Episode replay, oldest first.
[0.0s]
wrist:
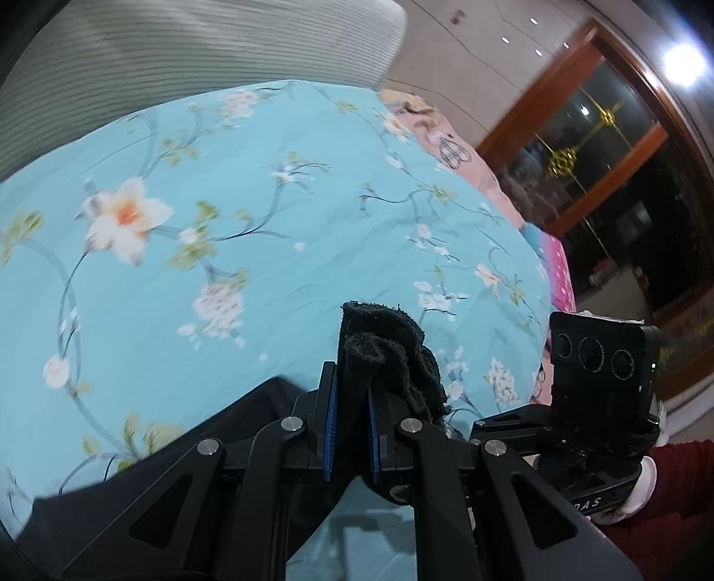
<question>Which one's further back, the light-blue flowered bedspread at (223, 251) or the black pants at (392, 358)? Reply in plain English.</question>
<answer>The light-blue flowered bedspread lies farther out.</answer>
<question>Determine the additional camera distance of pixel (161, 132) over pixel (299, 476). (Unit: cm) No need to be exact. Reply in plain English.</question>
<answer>Depth difference is 19 centimeters.</answer>
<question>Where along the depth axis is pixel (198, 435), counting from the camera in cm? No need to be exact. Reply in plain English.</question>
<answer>18 centimeters or so.</answer>
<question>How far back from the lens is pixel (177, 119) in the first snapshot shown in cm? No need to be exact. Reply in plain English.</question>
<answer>Depth: 28 centimeters.</answer>
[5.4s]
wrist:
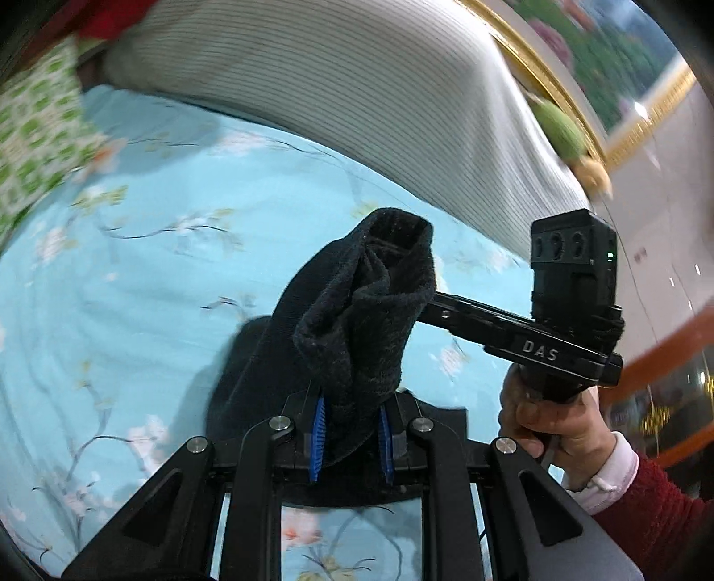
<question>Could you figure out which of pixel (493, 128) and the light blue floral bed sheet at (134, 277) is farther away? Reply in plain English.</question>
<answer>Pixel (493, 128) is the more distant one.</answer>
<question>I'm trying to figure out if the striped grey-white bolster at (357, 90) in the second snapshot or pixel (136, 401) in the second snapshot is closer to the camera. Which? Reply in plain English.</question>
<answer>Pixel (136, 401) in the second snapshot.</answer>
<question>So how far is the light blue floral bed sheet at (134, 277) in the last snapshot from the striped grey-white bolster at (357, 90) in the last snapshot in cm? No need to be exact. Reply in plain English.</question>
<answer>It comes to 43 centimeters.</answer>
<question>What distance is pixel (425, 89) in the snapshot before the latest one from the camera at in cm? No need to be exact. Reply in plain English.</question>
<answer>133 centimeters.</answer>
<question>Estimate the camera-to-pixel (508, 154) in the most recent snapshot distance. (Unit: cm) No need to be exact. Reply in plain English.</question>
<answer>About 48 centimeters.</answer>
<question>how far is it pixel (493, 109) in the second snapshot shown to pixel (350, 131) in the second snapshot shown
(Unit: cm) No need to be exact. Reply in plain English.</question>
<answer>Roughly 29 centimeters.</answer>
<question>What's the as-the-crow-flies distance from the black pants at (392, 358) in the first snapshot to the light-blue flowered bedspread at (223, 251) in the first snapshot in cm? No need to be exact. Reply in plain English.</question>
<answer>24 centimeters</answer>
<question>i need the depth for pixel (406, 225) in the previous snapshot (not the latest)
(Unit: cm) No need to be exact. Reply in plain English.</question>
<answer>It's 41 centimeters away.</answer>
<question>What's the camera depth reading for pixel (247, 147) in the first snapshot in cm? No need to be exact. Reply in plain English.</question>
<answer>Maybe 33 centimeters.</answer>
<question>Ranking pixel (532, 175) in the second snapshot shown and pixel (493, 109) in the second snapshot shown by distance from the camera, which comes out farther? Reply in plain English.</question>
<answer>pixel (532, 175) in the second snapshot shown</answer>
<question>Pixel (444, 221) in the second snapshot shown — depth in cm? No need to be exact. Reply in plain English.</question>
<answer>Around 57 centimeters.</answer>
